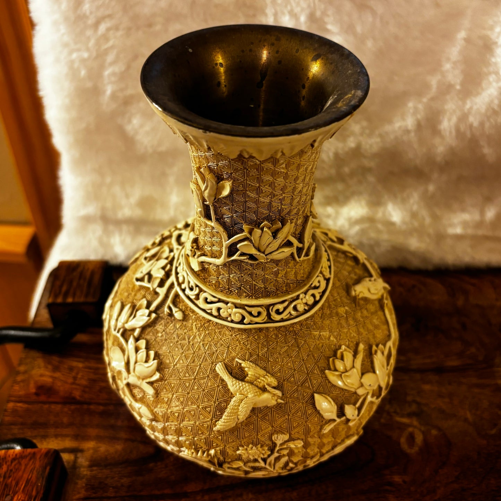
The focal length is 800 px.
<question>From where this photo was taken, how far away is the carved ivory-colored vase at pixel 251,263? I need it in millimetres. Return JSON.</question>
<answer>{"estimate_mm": 353}</answer>
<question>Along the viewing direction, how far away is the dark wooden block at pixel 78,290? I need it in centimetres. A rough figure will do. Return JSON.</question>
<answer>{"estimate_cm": 48}</answer>
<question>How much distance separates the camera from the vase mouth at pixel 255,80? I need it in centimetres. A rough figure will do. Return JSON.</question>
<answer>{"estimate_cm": 37}</answer>
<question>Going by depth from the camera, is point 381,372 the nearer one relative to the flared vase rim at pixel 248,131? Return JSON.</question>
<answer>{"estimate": false}</answer>
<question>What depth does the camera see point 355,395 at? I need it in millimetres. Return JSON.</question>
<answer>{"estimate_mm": 367}</answer>
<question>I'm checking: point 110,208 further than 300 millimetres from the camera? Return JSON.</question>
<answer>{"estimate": true}</answer>
